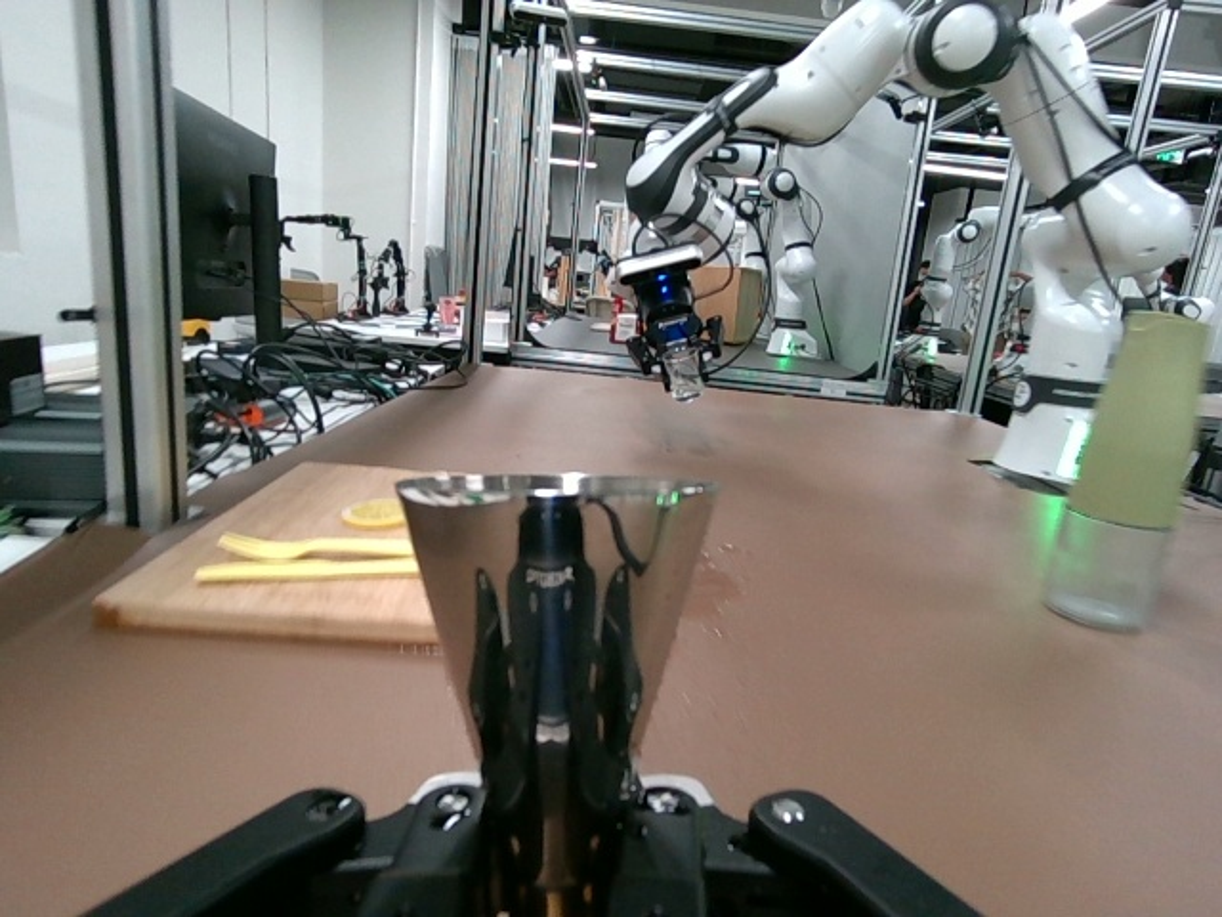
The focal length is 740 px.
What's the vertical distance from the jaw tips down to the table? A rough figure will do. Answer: The fingertips are 12 cm off the table.
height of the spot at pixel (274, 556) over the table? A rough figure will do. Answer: Relative to the table, the height of the spot at pixel (274, 556) is 2 cm.
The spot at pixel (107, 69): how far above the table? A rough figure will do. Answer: The spot at pixel (107, 69) is 32 cm above the table.
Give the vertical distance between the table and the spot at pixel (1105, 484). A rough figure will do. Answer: The spot at pixel (1105, 484) is 11 cm above the table.
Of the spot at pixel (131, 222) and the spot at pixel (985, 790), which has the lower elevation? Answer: The one that's lower is the spot at pixel (985, 790).
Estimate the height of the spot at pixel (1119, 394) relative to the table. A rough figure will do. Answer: Relative to the table, the height of the spot at pixel (1119, 394) is 17 cm.
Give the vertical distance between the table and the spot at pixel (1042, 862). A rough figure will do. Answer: The spot at pixel (1042, 862) is 0 cm above the table.
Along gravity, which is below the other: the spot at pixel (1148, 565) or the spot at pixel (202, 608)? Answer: The one that's lower is the spot at pixel (202, 608).
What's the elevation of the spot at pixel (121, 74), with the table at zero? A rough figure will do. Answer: The spot at pixel (121, 74) is 31 cm above the table.
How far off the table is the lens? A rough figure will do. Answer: The lens's height over the table is 22 cm.
